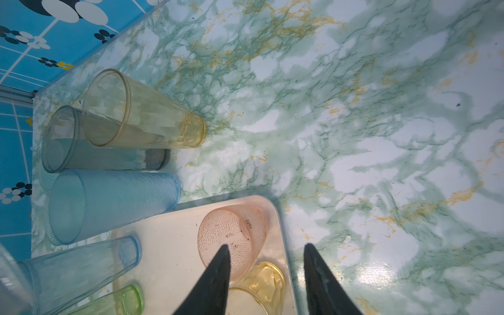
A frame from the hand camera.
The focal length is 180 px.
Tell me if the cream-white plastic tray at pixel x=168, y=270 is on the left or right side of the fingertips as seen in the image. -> left
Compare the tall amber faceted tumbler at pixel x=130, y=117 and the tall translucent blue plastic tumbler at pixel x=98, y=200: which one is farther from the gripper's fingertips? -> tall translucent blue plastic tumbler
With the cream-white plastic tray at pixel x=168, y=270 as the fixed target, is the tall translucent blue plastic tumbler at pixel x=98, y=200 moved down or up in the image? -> down
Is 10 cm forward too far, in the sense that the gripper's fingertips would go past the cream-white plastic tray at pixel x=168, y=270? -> No
